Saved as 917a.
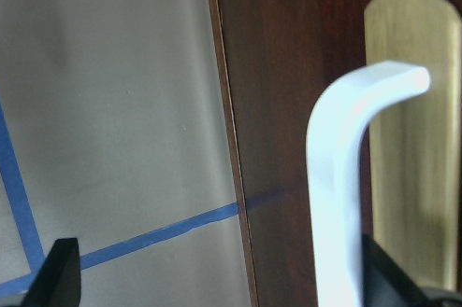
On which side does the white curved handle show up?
Right.
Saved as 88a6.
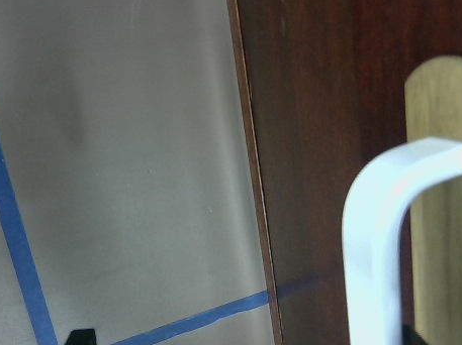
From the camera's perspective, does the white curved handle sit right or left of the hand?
Right.
